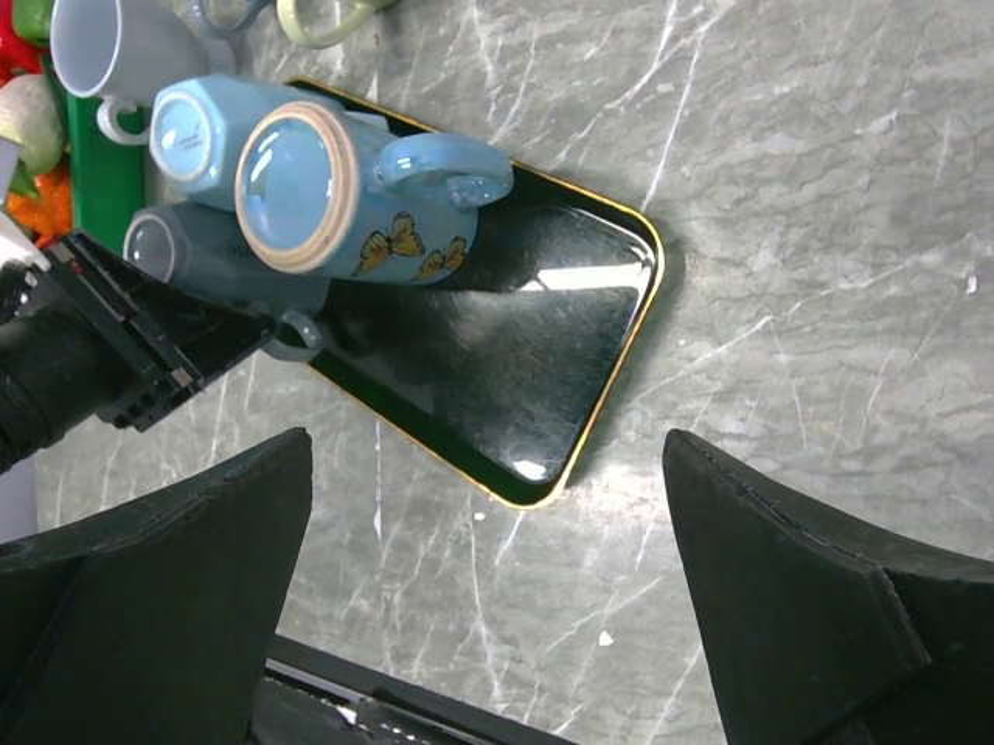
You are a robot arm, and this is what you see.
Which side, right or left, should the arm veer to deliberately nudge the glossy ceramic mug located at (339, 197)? left
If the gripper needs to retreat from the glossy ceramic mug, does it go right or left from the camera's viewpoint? right
